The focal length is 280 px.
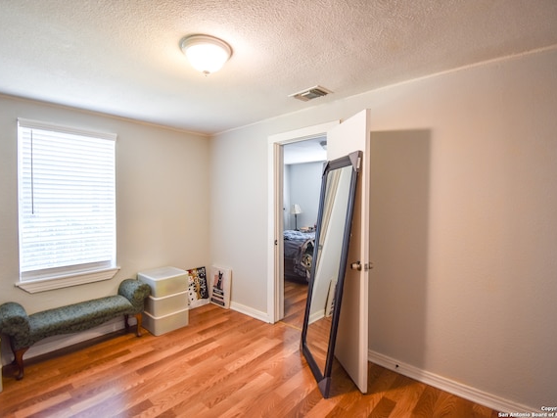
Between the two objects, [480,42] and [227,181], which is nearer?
[480,42]

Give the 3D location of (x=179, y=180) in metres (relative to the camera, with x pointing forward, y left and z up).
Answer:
(3.60, 1.28, 0.36)

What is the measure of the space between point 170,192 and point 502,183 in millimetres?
3241

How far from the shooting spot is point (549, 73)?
1.73 m

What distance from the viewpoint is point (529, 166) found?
1.79m

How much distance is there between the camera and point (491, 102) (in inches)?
74.8

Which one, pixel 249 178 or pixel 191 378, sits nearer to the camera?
pixel 191 378

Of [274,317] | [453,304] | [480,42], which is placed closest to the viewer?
[480,42]

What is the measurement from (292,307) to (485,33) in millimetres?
3196

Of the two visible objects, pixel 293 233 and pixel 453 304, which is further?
pixel 293 233

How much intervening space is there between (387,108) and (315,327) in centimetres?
192

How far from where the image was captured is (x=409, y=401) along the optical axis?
1966 millimetres

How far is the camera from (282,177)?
322 cm

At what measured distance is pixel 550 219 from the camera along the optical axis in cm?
173

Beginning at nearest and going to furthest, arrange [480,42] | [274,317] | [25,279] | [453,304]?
1. [480,42]
2. [453,304]
3. [25,279]
4. [274,317]

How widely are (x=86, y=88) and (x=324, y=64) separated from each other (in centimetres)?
187

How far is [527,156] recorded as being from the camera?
1.79 metres

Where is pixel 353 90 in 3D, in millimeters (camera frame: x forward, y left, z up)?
(2392, -624, 989)

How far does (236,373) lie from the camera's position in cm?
227

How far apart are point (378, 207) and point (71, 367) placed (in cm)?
289

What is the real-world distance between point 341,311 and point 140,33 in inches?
92.3

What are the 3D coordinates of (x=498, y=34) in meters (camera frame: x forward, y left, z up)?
(1.59, -1.20, 0.95)

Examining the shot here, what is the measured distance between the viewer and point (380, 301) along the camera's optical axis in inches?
93.7
